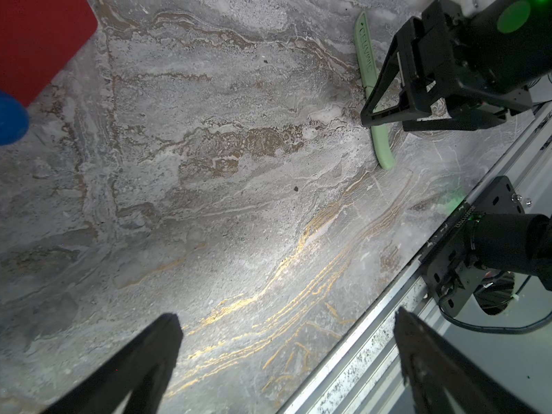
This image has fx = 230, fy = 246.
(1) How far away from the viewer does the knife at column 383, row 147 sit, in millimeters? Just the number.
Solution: 247
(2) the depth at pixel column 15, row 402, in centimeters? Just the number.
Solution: 16.5
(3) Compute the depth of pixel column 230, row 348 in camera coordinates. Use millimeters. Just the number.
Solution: 203
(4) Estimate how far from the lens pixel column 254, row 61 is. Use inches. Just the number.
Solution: 8.4
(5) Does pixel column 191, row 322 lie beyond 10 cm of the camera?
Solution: Yes
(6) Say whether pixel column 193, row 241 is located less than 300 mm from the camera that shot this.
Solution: Yes
